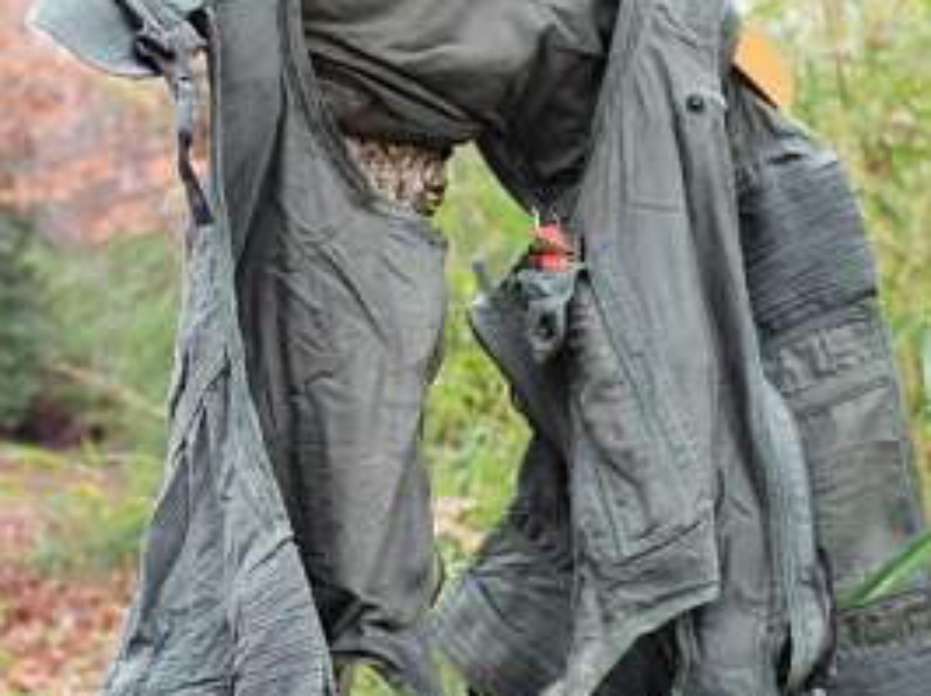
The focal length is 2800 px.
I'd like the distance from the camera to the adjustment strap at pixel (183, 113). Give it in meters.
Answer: 1.059 m
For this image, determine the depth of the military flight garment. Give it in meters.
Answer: 1.208 m
